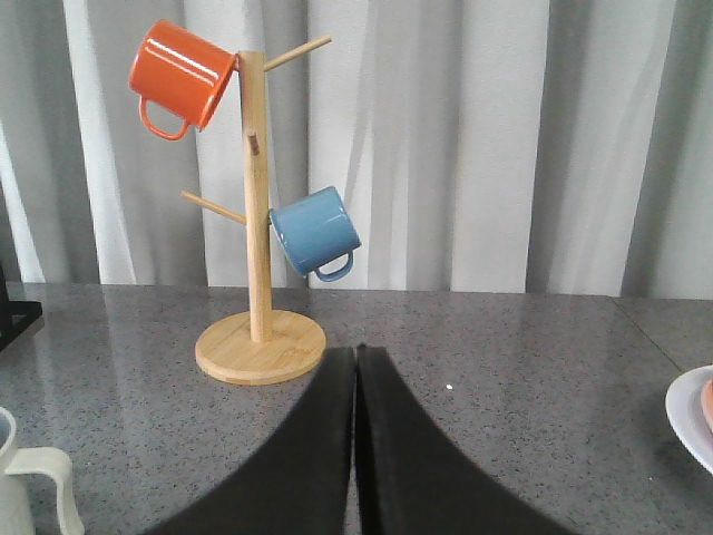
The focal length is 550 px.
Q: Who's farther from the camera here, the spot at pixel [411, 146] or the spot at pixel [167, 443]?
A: spot at pixel [411, 146]
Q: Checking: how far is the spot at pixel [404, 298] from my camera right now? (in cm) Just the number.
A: 68.7
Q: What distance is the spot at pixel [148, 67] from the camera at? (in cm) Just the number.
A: 43.2
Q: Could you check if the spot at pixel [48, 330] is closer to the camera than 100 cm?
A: yes
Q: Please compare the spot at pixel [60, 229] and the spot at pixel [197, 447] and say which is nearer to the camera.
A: spot at pixel [197, 447]
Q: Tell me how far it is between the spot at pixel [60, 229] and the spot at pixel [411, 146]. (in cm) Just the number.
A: 45.9
